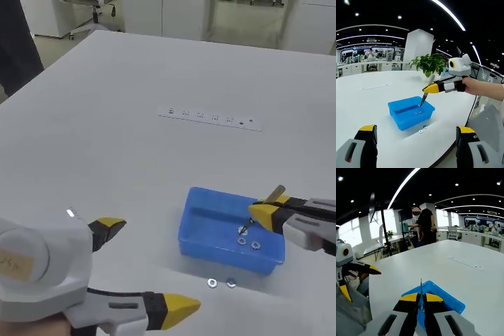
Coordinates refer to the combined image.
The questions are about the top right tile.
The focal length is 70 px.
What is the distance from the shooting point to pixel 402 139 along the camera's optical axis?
18.4cm

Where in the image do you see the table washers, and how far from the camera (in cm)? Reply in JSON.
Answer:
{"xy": [420, 131], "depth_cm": 22.7}

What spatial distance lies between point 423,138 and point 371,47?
6211 mm

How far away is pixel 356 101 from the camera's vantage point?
28.7 centimetres

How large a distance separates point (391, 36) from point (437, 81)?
196.15 inches

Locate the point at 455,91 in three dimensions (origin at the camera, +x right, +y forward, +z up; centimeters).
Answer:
(36.0, 68.3, -7.4)

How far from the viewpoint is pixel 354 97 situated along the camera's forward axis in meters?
0.315

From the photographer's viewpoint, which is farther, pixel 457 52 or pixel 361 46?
pixel 361 46

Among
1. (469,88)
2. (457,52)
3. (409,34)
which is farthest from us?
(409,34)

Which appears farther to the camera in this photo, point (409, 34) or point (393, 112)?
point (409, 34)

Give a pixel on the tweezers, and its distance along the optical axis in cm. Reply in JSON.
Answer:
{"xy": [425, 92], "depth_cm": 23.6}

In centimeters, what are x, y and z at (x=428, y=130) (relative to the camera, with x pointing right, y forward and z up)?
(3.2, 23.5, -17.3)

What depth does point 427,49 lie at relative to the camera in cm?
300.5

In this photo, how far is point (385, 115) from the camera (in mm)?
270

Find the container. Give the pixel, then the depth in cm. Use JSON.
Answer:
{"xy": [406, 120], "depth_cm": 20.6}

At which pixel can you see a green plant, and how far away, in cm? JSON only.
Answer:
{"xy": [431, 64], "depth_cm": 71.8}

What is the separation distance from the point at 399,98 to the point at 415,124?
20.4 centimetres

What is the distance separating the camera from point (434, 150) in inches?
6.17

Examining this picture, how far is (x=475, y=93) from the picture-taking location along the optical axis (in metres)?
0.213

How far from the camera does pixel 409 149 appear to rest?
15.3 cm

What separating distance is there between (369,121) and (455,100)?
1.812 ft
